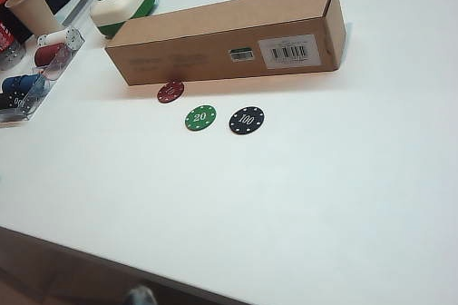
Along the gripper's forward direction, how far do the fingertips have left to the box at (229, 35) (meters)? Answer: 0.384 m.
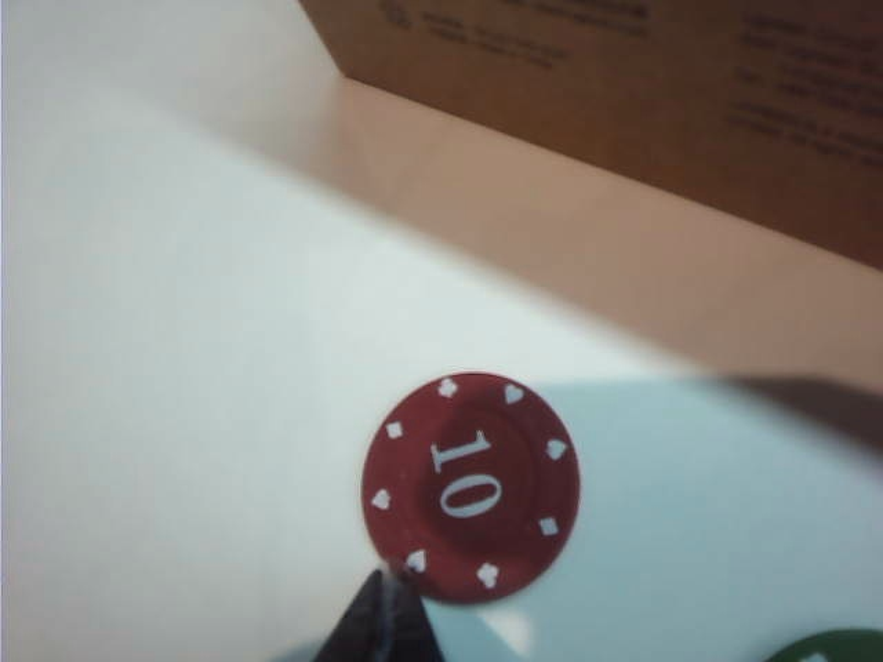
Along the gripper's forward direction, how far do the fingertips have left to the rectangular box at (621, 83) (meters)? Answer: 0.041 m.
